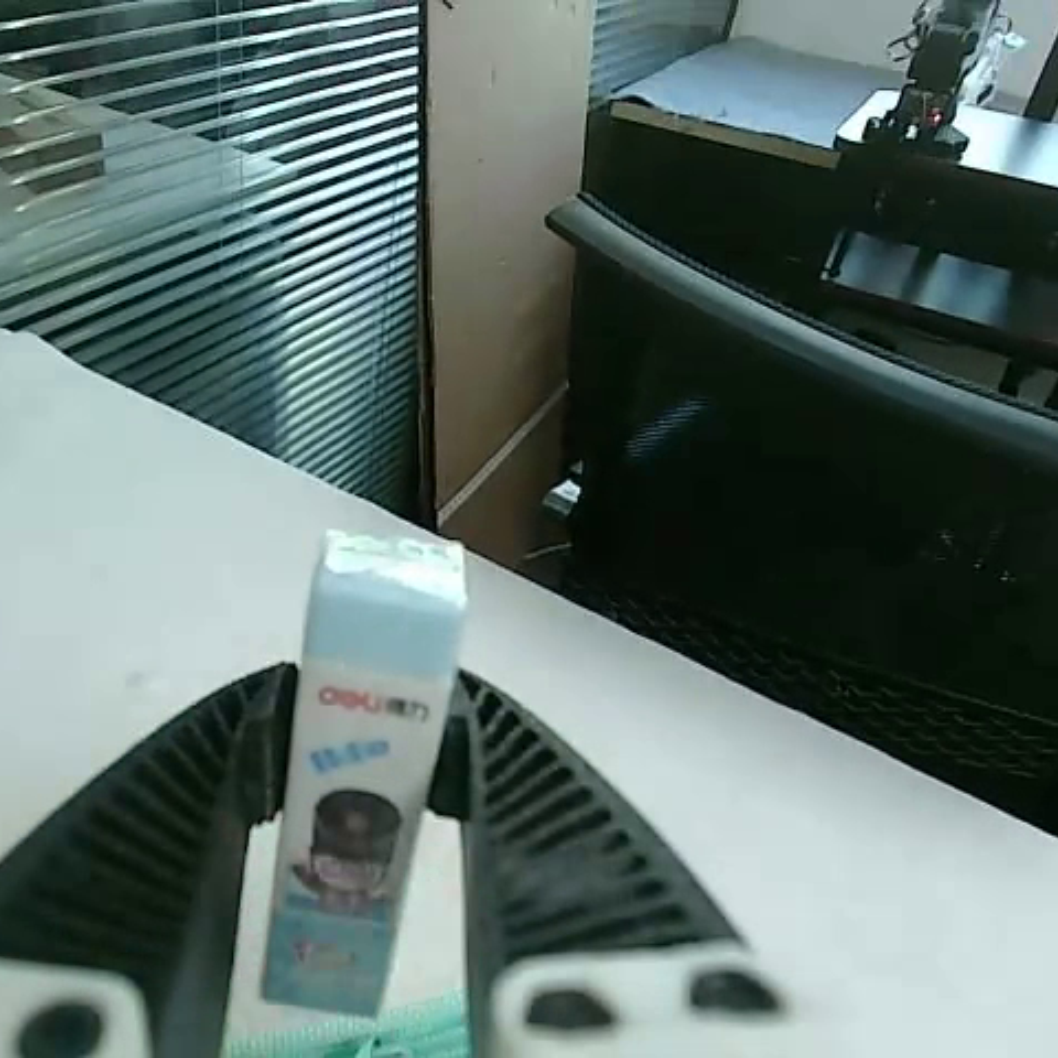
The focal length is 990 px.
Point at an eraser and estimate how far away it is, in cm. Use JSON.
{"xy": [380, 666], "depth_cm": 12.2}
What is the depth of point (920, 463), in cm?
60.3
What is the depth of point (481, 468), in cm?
162.7
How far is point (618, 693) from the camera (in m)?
0.566
